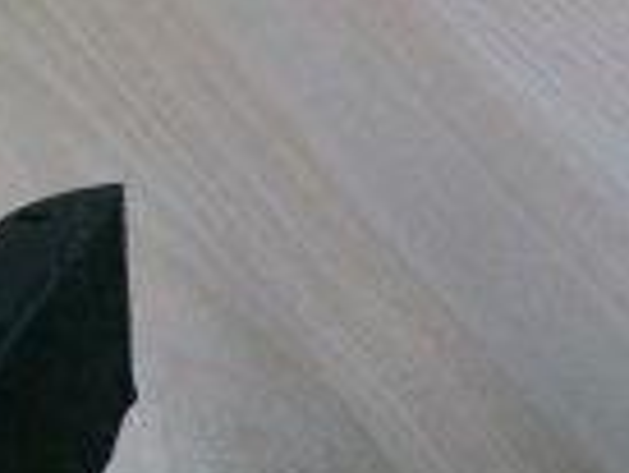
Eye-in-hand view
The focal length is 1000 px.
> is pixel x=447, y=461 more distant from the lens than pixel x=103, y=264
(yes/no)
Yes
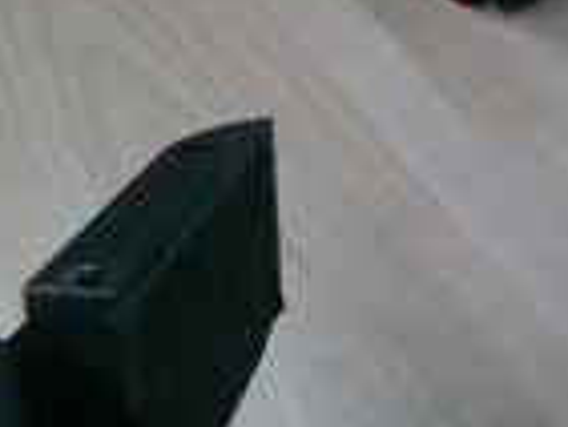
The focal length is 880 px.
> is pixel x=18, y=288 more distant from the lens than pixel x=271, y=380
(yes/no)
Yes
